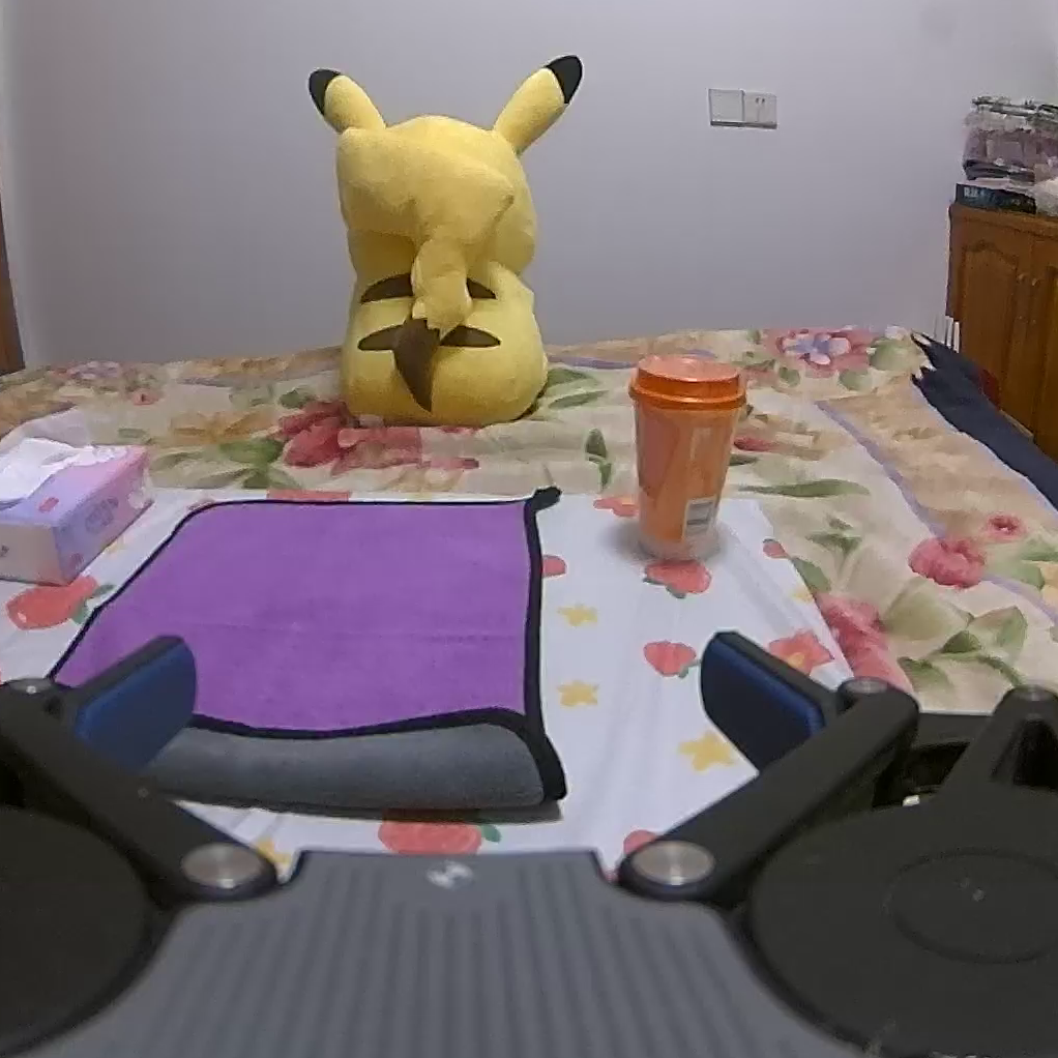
(1) Does the tissue box located at x=42, y=540 come after or before the image centre in a right-to-left scan?
Solution: After.
(2) Rebuilding this photo as paper cutout layers, should the orange cup be placed in front of the yellow plush toy?
Solution: Yes.
(3) A gripper sweeps horizontally across the image from the right edge to the left edge. Which does it pass first, the yellow plush toy or the orange cup?
Solution: The orange cup.
(4) If the grey underside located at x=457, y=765 and the orange cup were accidentally swapped, on which side of the orange cup would the grey underside then be, right or left?
Solution: Right.
(5) With the camera turning leftward, would whatever is at the centre of the current view leave the shot later or earlier than the purple towel located at x=324, y=620?
Solution: Earlier.
(6) After turning the picture upside down, would the orange cup end up nearer the bottom edge than the yellow plush toy?
Solution: No.
